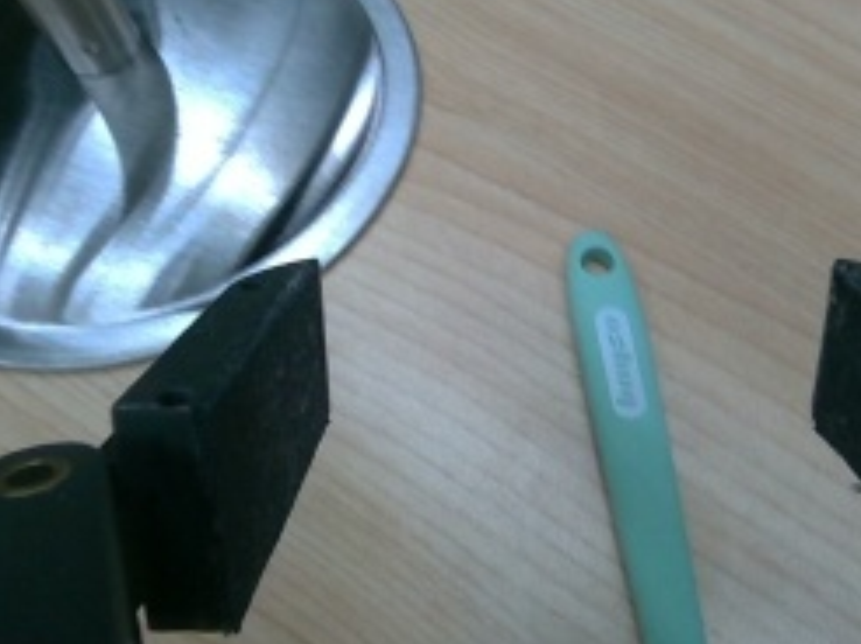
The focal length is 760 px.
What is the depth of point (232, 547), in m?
0.072
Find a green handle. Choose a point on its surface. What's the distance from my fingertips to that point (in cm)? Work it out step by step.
Where the fingertips would meet: at (569, 317), depth ≈ 11.2 cm
Green handle: at (621, 390), depth ≈ 15.7 cm
Forward = object depth − fingertip depth = 15.7 − 11.2 = 4.5 cm
Right of the fingertips ≈ 1.4 cm
Down from the fingertips ≈ 1.8 cm
Straight-line distance = √(forward² + right² + down²) = √(4.5² + 1.4² + 1.8²) = 5.0 cm
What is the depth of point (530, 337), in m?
0.169
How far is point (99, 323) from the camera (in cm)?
16.8
